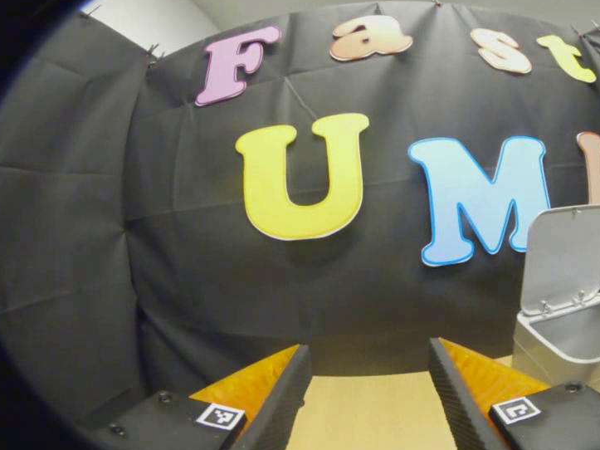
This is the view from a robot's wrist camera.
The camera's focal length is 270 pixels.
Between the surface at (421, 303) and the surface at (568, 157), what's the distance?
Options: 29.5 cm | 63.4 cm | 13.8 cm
63.4 cm
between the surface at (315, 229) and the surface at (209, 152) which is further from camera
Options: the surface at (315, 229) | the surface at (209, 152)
the surface at (209, 152)
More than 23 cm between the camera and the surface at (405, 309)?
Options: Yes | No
Yes
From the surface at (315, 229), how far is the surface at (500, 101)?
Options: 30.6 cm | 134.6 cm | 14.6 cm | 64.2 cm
64.2 cm
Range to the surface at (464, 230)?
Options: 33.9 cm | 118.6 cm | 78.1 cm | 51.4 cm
51.4 cm
